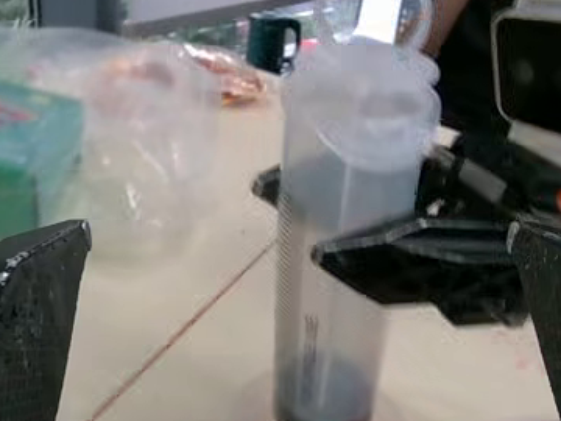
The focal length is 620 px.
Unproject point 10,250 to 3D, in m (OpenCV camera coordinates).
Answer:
(-0.036, 0.005, 0.080)

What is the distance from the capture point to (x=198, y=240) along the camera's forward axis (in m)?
0.478

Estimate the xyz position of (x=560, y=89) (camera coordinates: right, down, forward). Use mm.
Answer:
(89, -39, 202)

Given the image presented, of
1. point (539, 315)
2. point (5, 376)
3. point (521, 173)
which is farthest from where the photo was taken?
point (521, 173)

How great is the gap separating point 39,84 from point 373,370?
39.9cm

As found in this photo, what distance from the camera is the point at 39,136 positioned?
0.444 metres

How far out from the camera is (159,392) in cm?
35.1

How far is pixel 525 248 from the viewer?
3.92 inches

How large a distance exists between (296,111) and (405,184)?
0.037 m

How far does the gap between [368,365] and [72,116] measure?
14.15 inches

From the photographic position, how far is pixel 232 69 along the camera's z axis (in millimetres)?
745

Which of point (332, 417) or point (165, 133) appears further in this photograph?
point (165, 133)

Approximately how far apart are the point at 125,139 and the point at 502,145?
0.359 meters

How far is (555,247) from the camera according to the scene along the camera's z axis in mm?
91

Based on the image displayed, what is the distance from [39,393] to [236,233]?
1.364 feet

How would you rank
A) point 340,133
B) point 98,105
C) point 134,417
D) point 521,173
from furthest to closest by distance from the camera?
point 98,105, point 134,417, point 521,173, point 340,133

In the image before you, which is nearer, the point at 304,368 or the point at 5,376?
the point at 5,376

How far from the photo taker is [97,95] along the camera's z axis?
0.517 m

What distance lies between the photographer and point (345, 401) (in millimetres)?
221

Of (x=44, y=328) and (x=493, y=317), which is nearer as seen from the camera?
(x=44, y=328)

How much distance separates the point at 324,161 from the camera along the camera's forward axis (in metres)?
0.171

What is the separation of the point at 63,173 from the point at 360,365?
12.23 inches

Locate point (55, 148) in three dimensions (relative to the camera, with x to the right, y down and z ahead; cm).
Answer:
(-16.7, -4.6, 44.3)
